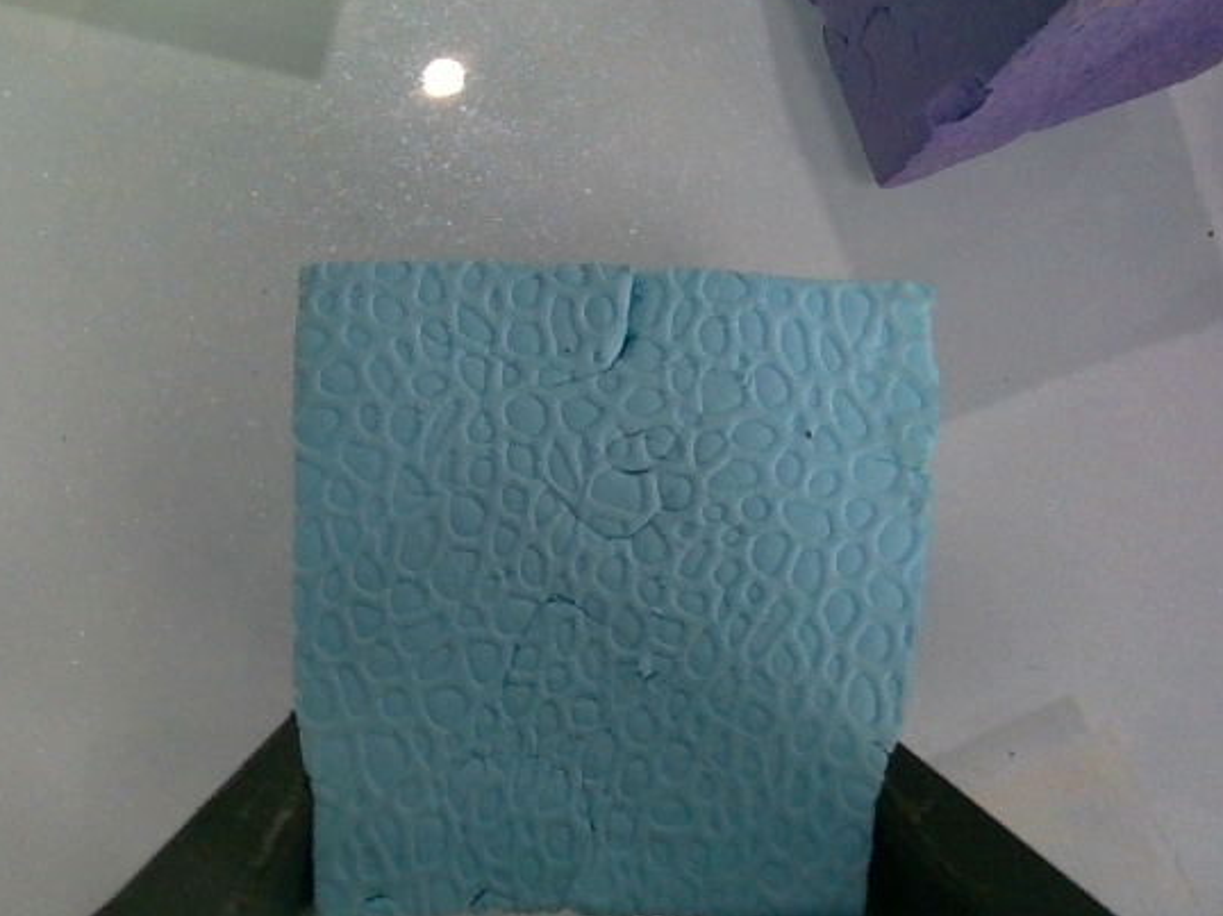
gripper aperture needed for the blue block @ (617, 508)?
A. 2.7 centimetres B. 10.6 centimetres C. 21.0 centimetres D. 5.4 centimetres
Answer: D.
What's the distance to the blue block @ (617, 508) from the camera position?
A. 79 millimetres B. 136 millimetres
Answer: A.
